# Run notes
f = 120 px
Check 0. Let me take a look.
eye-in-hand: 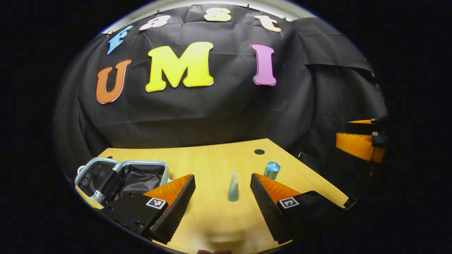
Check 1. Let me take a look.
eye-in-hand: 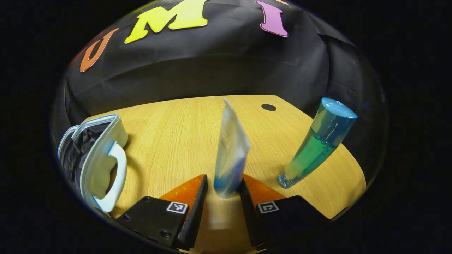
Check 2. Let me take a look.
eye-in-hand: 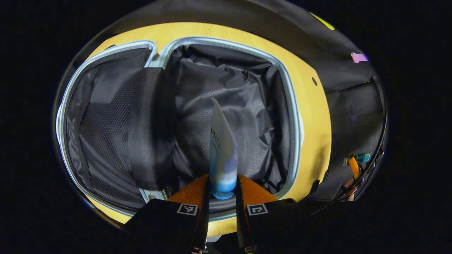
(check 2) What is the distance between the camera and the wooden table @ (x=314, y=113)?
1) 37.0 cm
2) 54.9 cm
1
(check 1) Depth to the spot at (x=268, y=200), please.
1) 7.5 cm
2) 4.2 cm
1
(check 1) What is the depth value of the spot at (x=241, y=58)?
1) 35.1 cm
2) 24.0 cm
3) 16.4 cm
1
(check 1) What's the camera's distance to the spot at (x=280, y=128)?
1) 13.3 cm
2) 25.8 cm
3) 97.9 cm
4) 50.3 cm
2
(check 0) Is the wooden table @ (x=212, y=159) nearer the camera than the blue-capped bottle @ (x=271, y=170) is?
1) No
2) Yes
1
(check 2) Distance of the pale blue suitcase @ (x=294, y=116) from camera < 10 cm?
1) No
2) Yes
1
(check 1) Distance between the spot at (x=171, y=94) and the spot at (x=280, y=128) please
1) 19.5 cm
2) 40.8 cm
2
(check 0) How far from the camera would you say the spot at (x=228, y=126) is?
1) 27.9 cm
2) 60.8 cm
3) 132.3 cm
2
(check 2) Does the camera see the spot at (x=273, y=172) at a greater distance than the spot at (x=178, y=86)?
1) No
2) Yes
2
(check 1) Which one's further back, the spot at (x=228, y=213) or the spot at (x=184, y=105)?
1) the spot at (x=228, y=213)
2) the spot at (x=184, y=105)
2
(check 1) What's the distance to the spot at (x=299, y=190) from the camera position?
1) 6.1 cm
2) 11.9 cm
2
